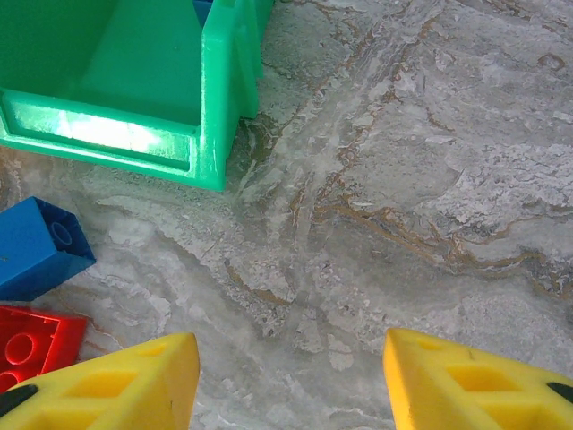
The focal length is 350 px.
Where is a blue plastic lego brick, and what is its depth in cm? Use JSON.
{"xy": [45, 248], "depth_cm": 15.3}
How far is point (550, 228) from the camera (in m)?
0.178
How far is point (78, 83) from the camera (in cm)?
20.6
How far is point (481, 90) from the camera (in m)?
0.201
